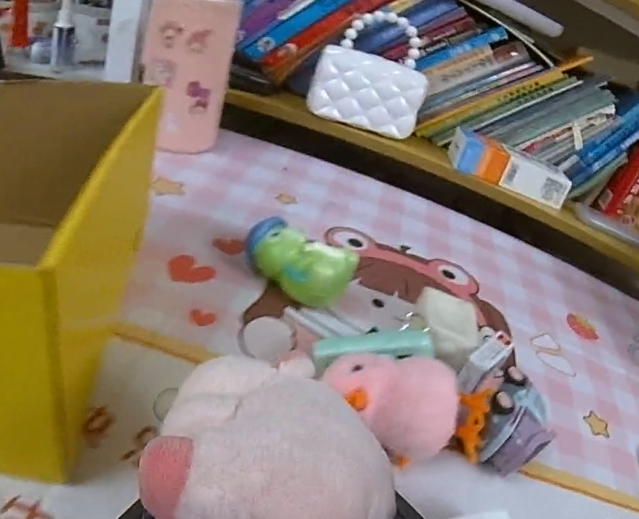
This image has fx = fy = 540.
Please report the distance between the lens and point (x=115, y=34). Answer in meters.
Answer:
0.576 m
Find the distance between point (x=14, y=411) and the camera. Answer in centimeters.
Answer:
17.7 cm
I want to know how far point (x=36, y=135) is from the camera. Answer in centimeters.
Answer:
32.0 cm
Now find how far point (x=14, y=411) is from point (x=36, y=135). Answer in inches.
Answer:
8.4 in
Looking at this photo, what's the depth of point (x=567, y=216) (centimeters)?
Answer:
60.7 cm
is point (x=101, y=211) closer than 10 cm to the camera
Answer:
no
